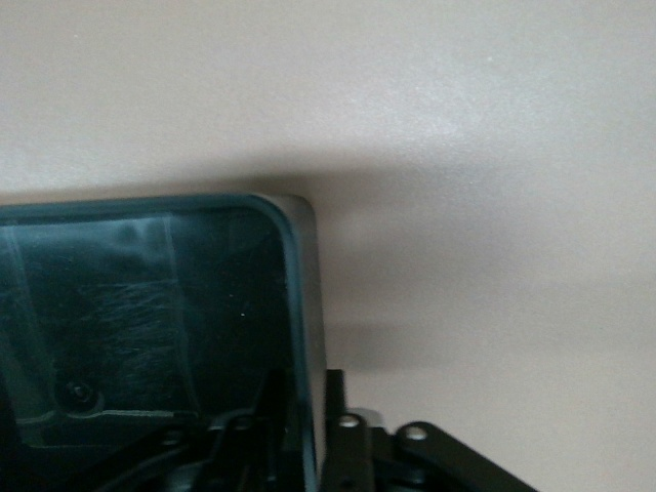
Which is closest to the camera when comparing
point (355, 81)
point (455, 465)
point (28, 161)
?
point (455, 465)

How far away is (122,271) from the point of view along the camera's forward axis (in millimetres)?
191

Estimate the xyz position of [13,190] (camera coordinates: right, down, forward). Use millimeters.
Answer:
(-170, -31, 211)

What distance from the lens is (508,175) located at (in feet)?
0.608

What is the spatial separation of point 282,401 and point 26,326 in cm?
15.1

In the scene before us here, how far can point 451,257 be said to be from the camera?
0.196 m

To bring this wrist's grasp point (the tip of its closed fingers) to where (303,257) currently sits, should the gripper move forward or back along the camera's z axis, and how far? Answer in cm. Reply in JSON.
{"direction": "back", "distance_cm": 1.9}

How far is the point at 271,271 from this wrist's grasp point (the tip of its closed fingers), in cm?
5.7

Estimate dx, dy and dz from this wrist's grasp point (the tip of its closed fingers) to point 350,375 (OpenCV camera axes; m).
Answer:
(0.021, 0.011, 0.054)

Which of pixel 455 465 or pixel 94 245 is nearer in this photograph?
pixel 455 465

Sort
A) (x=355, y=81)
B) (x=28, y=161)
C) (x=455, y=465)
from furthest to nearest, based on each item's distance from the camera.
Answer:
1. (x=28, y=161)
2. (x=355, y=81)
3. (x=455, y=465)

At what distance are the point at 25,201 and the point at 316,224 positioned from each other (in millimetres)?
160

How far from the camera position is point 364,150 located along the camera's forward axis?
189 millimetres

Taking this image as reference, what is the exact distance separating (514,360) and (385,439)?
0.390 feet

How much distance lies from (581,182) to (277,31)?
157 millimetres

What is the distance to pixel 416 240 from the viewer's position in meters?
0.196

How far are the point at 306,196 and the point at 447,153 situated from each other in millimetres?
70

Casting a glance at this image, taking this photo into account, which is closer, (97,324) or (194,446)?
(194,446)

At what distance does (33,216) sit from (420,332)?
198mm

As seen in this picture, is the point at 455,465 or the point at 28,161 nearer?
the point at 455,465

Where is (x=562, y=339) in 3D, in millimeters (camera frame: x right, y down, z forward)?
(118, 47, 200)

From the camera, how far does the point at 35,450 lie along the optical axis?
21.5 cm

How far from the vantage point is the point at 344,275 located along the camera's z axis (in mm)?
205

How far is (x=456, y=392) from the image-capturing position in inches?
8.35

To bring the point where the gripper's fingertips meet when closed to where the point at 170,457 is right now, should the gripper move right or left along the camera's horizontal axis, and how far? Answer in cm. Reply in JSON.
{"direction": "left", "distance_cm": 3.1}

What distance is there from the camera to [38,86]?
0.197 meters

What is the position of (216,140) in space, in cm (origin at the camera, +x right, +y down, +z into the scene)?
(-5.6, -5.3, 19.5)
